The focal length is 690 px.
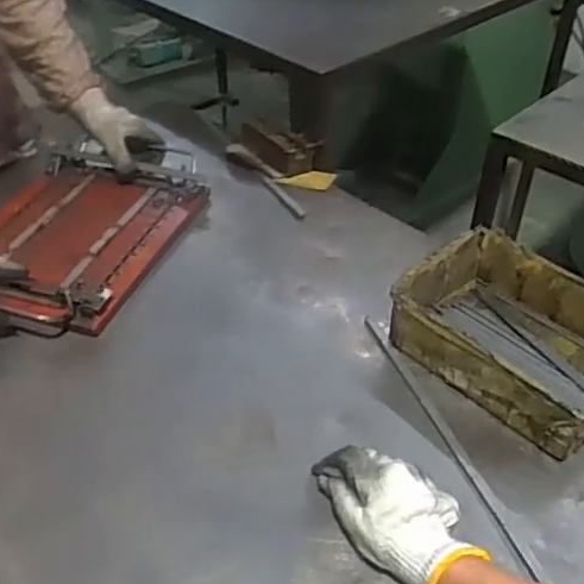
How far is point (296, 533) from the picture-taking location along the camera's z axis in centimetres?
58.8

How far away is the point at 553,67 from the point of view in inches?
58.72

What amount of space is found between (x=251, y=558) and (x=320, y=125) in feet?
6.151

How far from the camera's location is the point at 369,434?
2.172 ft

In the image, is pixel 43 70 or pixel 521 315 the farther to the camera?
pixel 43 70

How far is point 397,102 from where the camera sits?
2.068 metres

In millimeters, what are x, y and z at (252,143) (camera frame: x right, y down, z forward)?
(-57, -219, 1032)

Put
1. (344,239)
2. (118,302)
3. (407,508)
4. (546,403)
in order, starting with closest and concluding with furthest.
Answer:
1. (407,508)
2. (546,403)
3. (118,302)
4. (344,239)

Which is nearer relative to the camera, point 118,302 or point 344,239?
point 118,302

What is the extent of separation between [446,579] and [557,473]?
18.6cm

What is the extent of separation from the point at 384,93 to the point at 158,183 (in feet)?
4.276

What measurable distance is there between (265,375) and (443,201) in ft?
4.660

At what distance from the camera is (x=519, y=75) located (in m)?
1.946

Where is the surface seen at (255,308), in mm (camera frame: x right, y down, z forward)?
(-43, 20, 820)

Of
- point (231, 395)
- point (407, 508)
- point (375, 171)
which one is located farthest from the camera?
point (375, 171)

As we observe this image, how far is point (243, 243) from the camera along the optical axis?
3.005ft

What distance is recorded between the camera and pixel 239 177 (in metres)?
1.014

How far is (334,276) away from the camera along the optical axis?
83.7cm

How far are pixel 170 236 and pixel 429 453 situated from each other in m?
0.435

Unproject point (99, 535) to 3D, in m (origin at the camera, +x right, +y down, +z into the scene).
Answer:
(-0.162, 0.205, 0.582)

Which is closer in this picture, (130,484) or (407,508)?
(407,508)

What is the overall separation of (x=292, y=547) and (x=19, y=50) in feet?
2.424

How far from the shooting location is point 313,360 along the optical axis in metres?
0.735
